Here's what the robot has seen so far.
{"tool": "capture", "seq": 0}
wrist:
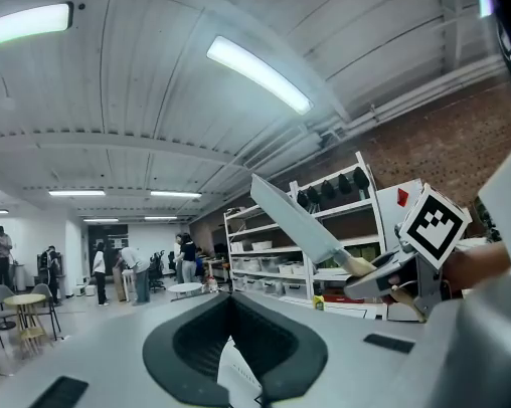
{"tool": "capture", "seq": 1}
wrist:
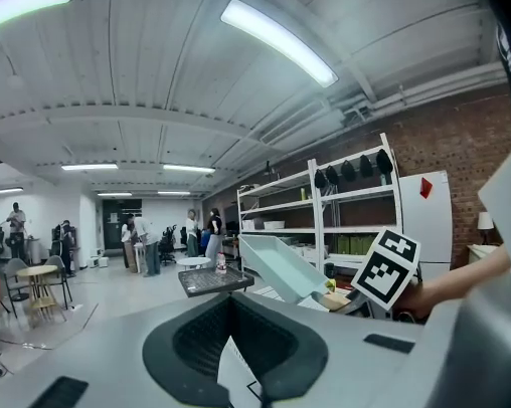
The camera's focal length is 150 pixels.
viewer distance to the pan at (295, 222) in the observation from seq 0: 0.22 meters
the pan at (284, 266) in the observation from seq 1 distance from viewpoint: 0.39 meters
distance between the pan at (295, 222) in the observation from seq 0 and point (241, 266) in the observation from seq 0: 3.21 meters
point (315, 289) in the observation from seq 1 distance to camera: 0.27 meters
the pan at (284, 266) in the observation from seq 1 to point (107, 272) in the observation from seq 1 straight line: 5.02 meters
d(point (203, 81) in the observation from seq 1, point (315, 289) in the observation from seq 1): 2.25 meters
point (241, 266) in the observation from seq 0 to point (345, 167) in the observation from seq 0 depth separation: 0.74 meters
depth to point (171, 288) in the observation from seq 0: 1.80 meters
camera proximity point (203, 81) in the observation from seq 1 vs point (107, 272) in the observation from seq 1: Point (203, 81) in the observation from seq 1
